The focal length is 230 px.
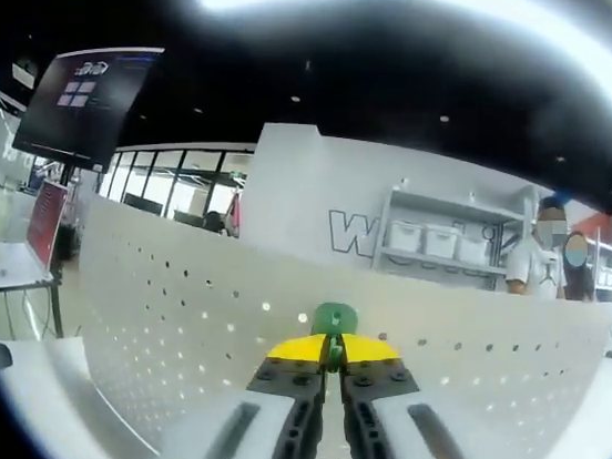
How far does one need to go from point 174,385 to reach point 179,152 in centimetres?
502.0

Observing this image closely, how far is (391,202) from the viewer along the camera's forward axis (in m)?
2.247

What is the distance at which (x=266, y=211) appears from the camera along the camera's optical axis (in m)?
2.748

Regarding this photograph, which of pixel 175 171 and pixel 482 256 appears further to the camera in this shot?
pixel 175 171

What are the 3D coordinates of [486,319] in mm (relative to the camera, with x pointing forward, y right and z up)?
(108, 113, -59)

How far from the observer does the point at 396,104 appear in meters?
1.988

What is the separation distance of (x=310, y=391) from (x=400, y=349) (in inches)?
3.38

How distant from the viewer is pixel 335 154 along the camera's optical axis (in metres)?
2.778

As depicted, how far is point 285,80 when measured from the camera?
83.04 inches

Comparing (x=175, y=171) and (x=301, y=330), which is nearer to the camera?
(x=301, y=330)

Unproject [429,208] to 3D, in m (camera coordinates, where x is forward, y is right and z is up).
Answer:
(2.143, 1.250, 0.207)

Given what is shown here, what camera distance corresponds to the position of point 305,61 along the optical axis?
1790 millimetres

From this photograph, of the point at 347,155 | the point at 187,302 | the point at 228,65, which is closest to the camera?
the point at 187,302

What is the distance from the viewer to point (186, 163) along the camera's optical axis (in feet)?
13.413

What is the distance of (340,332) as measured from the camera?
11.5cm

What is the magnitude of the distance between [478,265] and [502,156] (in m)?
1.404

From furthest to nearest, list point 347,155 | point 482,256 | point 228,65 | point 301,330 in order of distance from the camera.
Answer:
point 347,155, point 228,65, point 482,256, point 301,330

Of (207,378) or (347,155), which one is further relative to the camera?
(347,155)

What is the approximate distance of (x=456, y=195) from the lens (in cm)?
226.4

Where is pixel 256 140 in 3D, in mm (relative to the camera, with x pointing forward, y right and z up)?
(3487, -806, 1406)

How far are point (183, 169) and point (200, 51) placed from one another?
2.728m

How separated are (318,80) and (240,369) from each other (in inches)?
96.27

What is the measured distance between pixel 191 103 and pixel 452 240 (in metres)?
3.639
